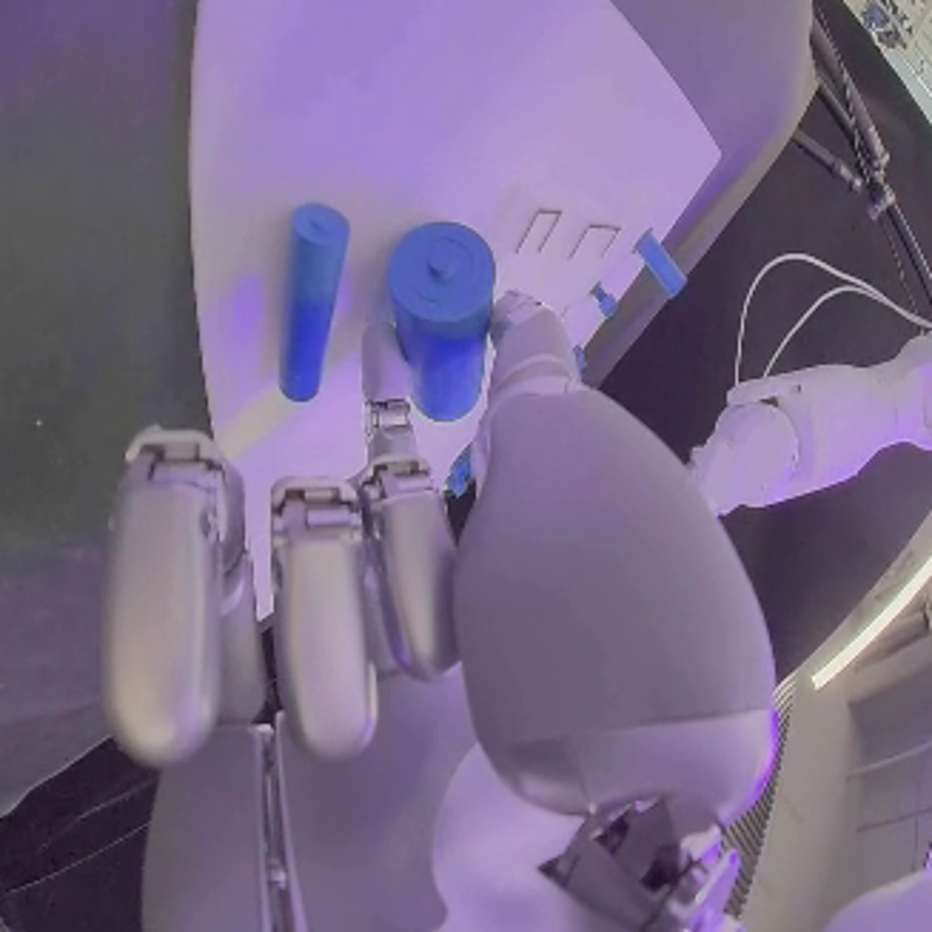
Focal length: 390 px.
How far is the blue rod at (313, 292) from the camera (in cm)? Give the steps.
Physical span ≈ 4.8 cm
Edges: (301, 401), (323, 205)
Span in pixels = √((323 − 301)² + (401 − 205)²) = 197 px
Distance = focal length × physical span ÷ span in pixels = 390 × 4.8 ÷ 197 = 9.5 cm
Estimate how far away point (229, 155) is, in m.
0.06
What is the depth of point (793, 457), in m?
0.31
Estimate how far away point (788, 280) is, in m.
0.55
